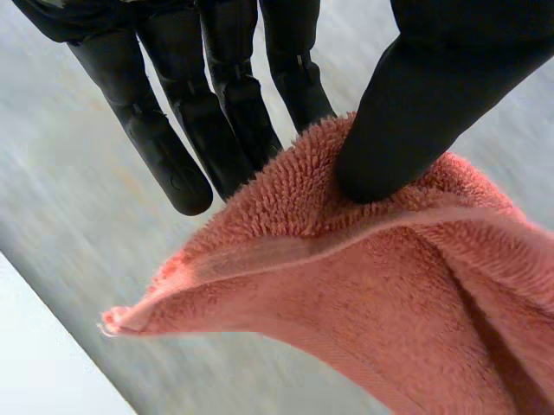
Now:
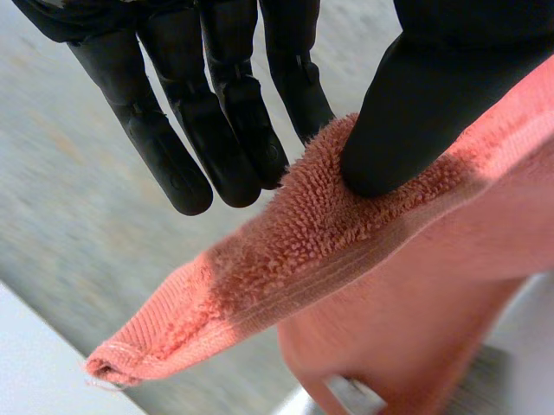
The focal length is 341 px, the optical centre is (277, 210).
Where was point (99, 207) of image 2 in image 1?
[163, 252]
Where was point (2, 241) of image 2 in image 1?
[69, 284]
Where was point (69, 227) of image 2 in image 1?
[133, 272]
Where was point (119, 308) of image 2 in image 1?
[177, 362]
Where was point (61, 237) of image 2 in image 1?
[124, 282]
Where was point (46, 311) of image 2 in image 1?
[104, 360]
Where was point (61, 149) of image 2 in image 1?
[132, 192]
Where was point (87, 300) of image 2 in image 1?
[145, 351]
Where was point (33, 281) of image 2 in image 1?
[94, 327]
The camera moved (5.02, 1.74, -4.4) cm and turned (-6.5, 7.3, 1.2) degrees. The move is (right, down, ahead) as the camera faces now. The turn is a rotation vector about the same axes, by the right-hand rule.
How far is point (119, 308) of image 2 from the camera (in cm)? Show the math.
Same point in image 1: (177, 362)
Lens distortion: small
Corrected for the turn = (177, 362) rotated by (6.5, -7.3, -1.2) degrees = (136, 326)
Shift in y = 326 - 308 = 18 px
Pixels from centre = 326 - 210 = 116 px
Depth = (focal length × move down - pixels from centre × move ahead) / shift = (341 × 1.74 - 116 × (-4.4)) / 18 = (593.34 - (-510.4)) / 18 = 1103.74 / 18 = 61.3 cm
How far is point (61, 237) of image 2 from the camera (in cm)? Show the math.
Same point in image 1: (124, 282)
Lens distortion: small
Corrected for the turn = (124, 282) rotated by (6.5, -7.3, -1.2) degrees = (73, 250)
Shift in y = 250 - 237 = 13 px
Pixels from centre = 250 - 210 = 40 px
Depth = (focal length × move down - pixels from centre × move ahead) / shift = (341 × 1.74 - 40 × (-4.4)) / 13 = (593.34 - (-176)) / 13 = 769.34 / 13 = 59.2 cm
